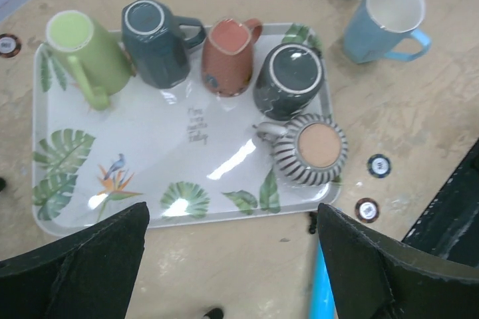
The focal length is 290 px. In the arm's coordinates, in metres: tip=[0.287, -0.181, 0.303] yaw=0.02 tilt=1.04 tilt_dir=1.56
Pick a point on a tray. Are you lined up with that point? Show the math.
Tray: pixel (81, 219)
Where the gripper would land if lowered straight down: (230, 215)
Offset right in the picture ≈ -0.214 m
Offset up in the picture ≈ -0.007 m
Picture right, in the arm's axes = (cos(yaw), sin(yaw)) = (cos(0.02), sin(0.02)) = (1.000, 0.020)
Picture up, in the arm's axes = (-sin(yaw), cos(yaw)) = (-0.020, 1.000)
Move = offset right × picture right + offset up × picture up = -0.214 × (1.000, 0.020) + (-0.007) × (-0.020, 1.000) = (-0.214, -0.011) m
New position = tip + move = (0.287, -0.181) + (-0.214, -0.011) = (0.073, -0.192) m
Length of the move = √((-0.214)² + (-0.011)²) = 0.214 m
Lined up (within 0.02 m)? 0.214 ≥ 0.02, so no
